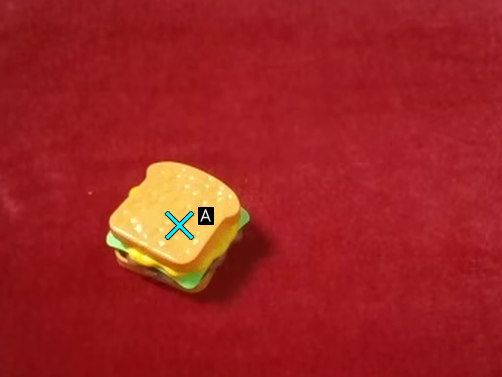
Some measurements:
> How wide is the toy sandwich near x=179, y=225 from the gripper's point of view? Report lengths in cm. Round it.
6 cm.
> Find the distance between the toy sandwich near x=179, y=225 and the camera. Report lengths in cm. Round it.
39 cm.
